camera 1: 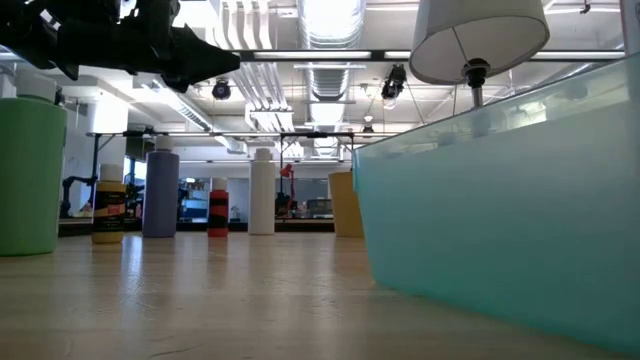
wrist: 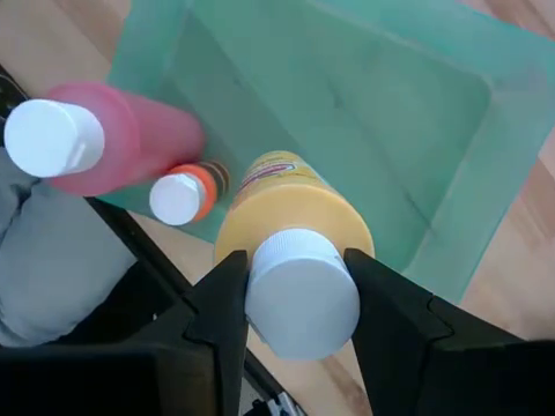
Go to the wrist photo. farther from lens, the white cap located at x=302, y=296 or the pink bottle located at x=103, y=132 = pink bottle
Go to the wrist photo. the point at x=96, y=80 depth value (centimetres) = 28.3
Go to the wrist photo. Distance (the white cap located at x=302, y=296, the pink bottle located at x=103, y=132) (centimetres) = 10.8
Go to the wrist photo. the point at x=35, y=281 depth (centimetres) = 43.6
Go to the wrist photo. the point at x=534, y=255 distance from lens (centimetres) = 30.0
